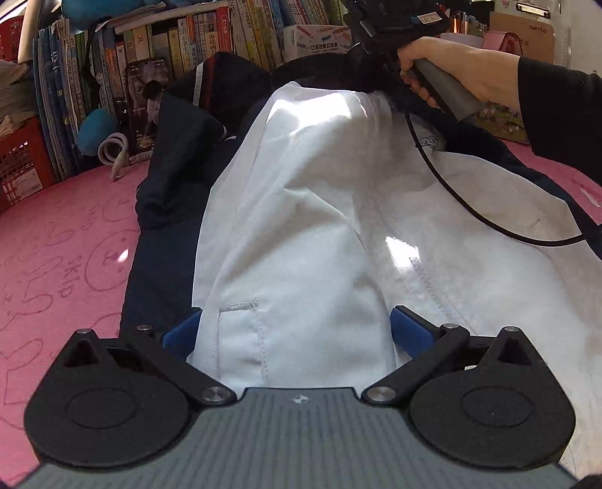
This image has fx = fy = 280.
point (470, 52) depth (from camera)	0.175 m
the pink mat seen at (64, 241) depth (from camera)	0.228 m
point (136, 99) depth (from camera)	0.359 m
point (508, 104) depth (from camera)	0.176 m
point (137, 359) depth (from camera)	0.077 m
point (387, 20) depth (from camera)	0.201 m
